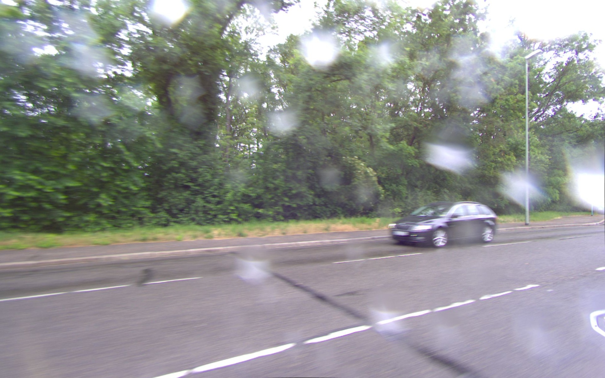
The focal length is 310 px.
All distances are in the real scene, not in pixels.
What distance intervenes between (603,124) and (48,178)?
50.1 meters

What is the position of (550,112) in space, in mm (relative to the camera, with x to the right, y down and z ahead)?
(25728, -7865, 32414)

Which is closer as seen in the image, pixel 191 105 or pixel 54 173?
pixel 54 173

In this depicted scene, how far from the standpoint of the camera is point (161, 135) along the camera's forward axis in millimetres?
12588

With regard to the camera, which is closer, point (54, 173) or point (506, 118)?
point (54, 173)

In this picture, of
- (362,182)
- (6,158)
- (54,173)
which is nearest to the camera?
(6,158)

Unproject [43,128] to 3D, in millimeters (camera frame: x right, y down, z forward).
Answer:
(-8442, -1940, 10000)

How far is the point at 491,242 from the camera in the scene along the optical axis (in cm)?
953

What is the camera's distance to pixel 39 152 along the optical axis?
9.87 m

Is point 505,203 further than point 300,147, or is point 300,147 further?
point 505,203

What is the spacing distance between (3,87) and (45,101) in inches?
37.8

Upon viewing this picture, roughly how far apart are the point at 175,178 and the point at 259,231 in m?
4.90

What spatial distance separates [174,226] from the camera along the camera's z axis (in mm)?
10462

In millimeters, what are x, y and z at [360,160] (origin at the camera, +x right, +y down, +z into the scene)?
(3065, -1610, 16988)

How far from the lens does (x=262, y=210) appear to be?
49.1 feet

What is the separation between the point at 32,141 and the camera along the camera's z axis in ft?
32.4

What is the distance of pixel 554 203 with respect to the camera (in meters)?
33.3

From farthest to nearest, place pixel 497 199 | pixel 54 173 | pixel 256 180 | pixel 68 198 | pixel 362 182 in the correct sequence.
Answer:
1. pixel 497 199
2. pixel 362 182
3. pixel 256 180
4. pixel 68 198
5. pixel 54 173

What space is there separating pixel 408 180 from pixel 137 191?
15.8 m

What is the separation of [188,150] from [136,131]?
2121 mm

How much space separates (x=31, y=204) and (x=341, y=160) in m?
13.1

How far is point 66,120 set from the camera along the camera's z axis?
1038 cm

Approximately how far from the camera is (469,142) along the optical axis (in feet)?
61.4
